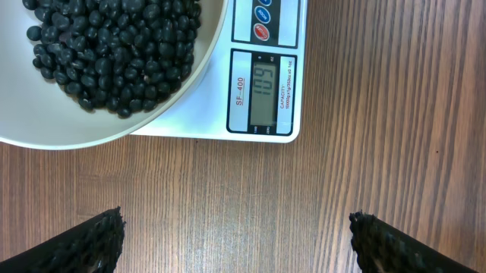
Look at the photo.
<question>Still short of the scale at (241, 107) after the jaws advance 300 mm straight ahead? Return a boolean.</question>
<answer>False</answer>
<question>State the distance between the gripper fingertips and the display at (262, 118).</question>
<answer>11.9 cm.</answer>
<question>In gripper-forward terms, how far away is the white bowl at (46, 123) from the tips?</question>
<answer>6.3 cm.</answer>
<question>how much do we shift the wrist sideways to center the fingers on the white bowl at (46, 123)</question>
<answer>11.7 cm left.</answer>
